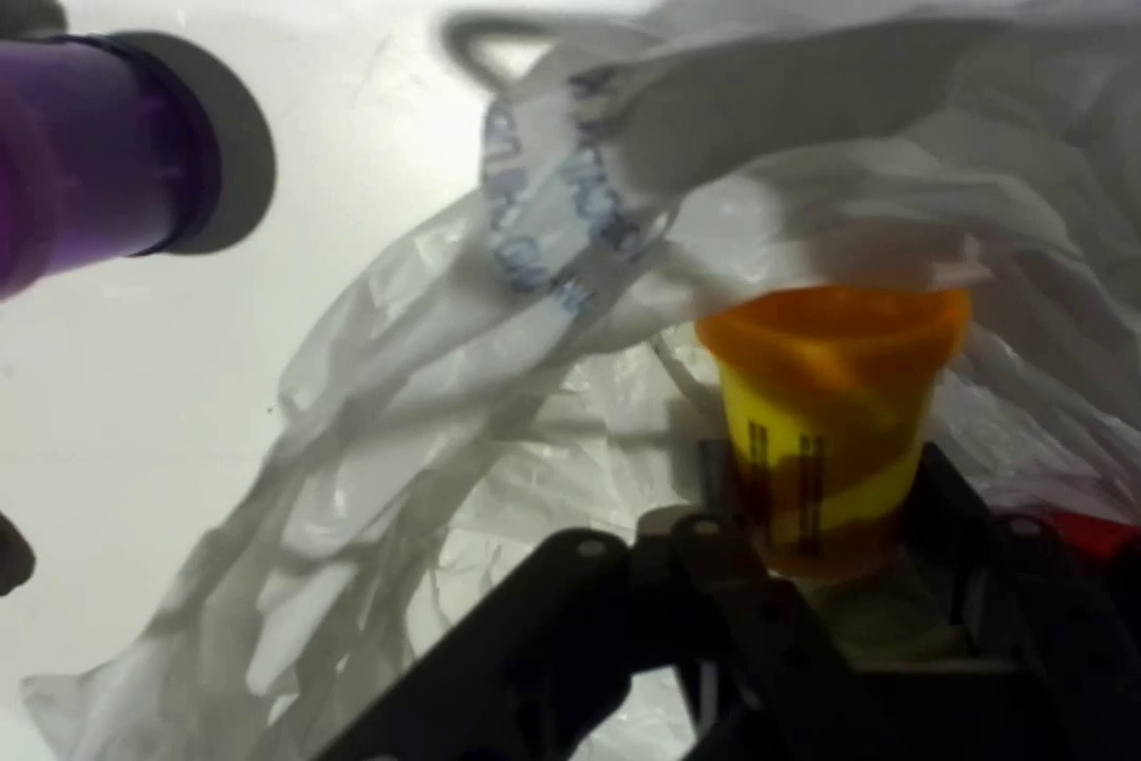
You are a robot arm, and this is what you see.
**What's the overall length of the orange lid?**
0.044 meters

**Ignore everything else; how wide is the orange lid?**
0.018 meters

